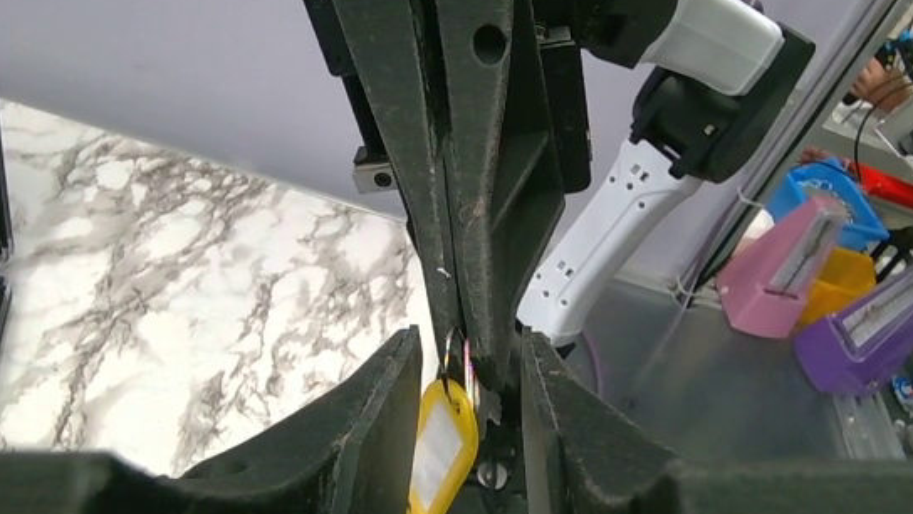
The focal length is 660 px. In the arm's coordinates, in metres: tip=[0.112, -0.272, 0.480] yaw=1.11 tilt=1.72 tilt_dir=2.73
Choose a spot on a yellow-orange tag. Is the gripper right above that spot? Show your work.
Yellow-orange tag: at (447, 442)
Going straight down, the gripper lands at: (468, 351)
Error right in the image: about 0.000 m
Error up in the image: about -0.015 m
Image right, in the arm's axes = (cos(yaw), sin(yaw)) = (cos(1.11), sin(1.11)) = (0.445, 0.896)
Image up, in the arm's axes = (-sin(yaw), cos(yaw)) = (-0.896, 0.445)
Move = error right * image right + error up * image up = 0.000 * (0.445, 0.896) + (-0.015) * (-0.896, 0.445) = (0.013, -0.007) m
Target = tip + move = (0.112, -0.272) + (0.013, -0.007) = (0.125, -0.279) m
Length of the move = sqrt(0.013^2 + (-0.007)^2) = 0.015 m
Lined up (within 0.02 m)? 0.015 < 0.02, so yes
